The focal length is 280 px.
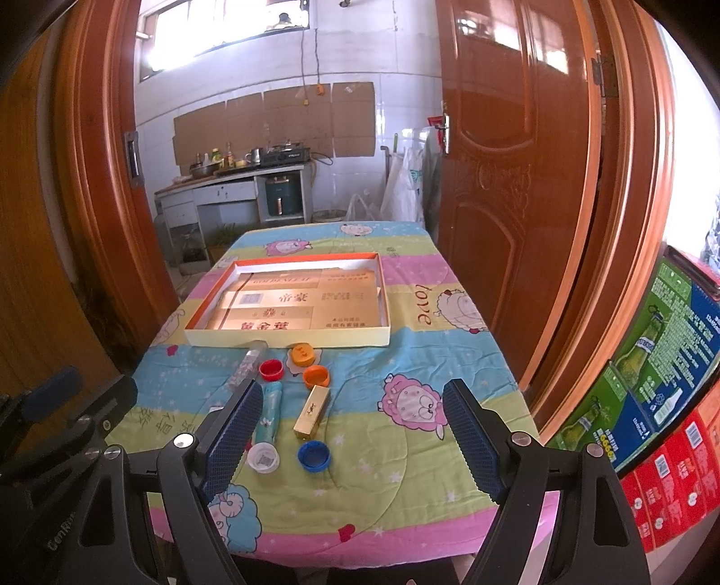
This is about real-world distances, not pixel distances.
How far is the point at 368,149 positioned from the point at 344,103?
45.0cm

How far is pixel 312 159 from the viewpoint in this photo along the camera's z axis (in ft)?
6.549

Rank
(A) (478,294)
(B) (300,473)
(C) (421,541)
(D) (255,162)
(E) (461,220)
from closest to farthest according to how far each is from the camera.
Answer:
1. (C) (421,541)
2. (B) (300,473)
3. (A) (478,294)
4. (E) (461,220)
5. (D) (255,162)

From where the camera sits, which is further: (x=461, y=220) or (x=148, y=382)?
(x=461, y=220)

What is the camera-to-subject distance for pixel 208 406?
0.930 ft

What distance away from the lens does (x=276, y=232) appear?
77.6cm

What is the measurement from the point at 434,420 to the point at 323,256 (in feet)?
1.219

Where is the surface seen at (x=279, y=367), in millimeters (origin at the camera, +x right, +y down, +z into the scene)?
(-94, 74, 332)

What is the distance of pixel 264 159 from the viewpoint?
1.582 metres

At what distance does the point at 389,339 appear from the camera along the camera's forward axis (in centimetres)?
37.1

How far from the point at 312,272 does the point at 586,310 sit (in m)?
0.584

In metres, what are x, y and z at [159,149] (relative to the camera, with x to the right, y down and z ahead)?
(-1.846, -1.498, 1.803)

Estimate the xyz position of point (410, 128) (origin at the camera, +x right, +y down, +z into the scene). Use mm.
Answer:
(451, -1460, 1891)

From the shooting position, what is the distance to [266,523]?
0.179 metres

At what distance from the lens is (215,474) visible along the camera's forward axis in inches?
2.55

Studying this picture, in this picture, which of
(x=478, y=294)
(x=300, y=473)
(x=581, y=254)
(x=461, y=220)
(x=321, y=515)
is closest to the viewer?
(x=321, y=515)

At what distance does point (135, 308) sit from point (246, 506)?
356mm

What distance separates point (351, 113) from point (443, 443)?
2309mm

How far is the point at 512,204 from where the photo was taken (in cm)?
63.2

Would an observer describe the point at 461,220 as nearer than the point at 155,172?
Yes

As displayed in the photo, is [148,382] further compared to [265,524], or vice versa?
[148,382]

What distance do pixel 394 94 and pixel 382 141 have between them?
435 millimetres

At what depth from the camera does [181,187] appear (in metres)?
1.592
